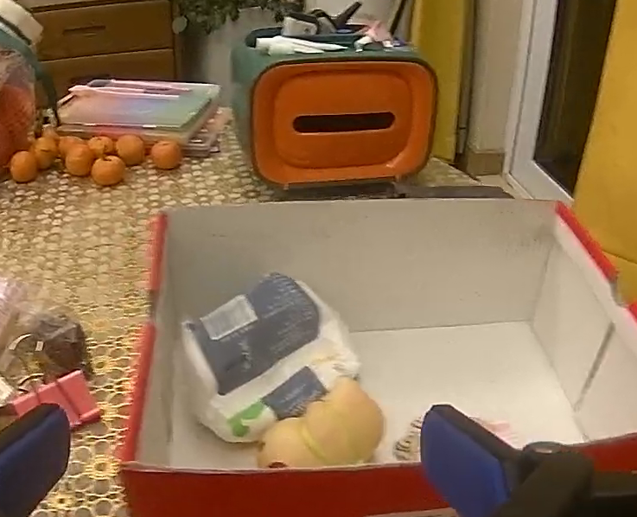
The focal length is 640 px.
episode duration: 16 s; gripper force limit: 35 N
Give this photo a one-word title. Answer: Packing
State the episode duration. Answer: The episode duration is 16 s.
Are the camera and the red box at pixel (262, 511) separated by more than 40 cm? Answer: no
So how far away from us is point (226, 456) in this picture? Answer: 37.4 cm
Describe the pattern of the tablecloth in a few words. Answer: Lacy openwork with small flower shapes
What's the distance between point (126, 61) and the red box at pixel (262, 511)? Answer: 170.4 cm
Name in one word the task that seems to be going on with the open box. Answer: Sorting
